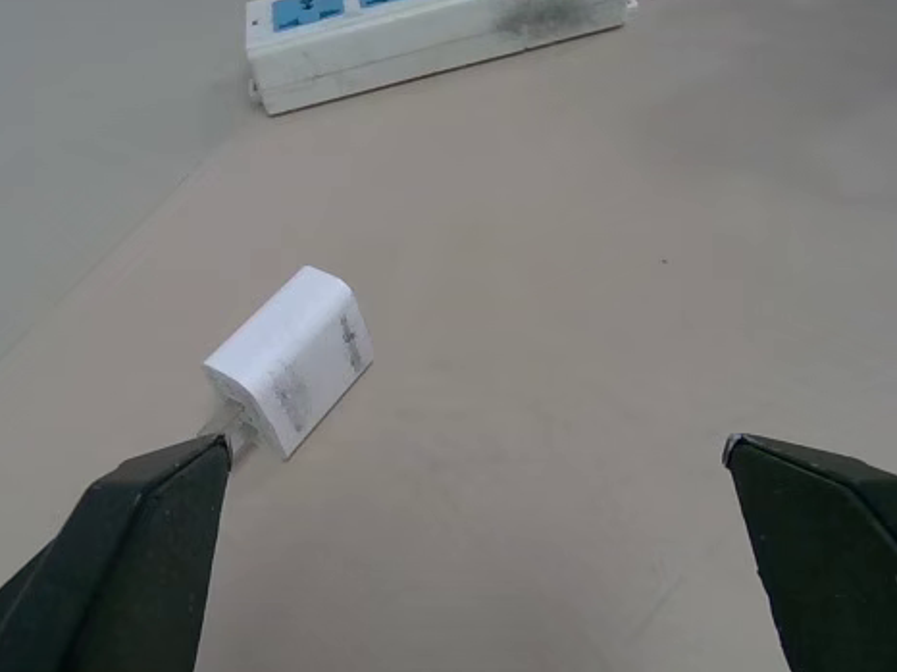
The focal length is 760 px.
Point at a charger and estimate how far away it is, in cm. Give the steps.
Location: (291, 361)
Endpoints: (242, 326), (326, 410)
Apparent size = √((326 − 242)² + (410 − 326)²) = 119 px
True size ≈ 3.6 cm
Depth = focal length × true size ÷ apparent size = 760 × 3.6 ÷ 119 = 23.0 cm
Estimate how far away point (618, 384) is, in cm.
21.9
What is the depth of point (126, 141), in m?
0.35
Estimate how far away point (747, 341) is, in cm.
21.9
